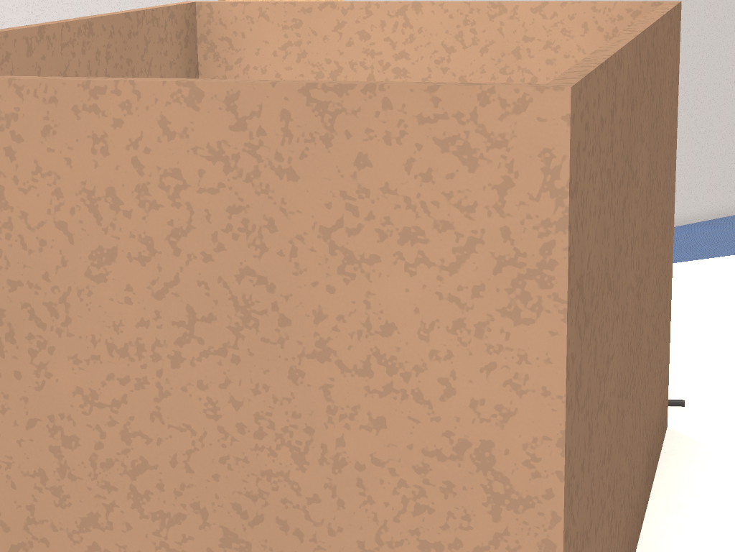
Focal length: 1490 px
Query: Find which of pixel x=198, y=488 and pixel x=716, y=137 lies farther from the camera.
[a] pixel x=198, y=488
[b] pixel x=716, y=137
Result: [b] pixel x=716, y=137
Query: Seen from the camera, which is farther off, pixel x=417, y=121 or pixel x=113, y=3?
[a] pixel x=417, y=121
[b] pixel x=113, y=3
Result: [b] pixel x=113, y=3
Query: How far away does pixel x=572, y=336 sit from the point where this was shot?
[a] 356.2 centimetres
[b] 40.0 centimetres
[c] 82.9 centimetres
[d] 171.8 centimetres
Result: [b] 40.0 centimetres
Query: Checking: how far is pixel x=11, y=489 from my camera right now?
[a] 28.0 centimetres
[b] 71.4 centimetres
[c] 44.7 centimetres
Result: [c] 44.7 centimetres
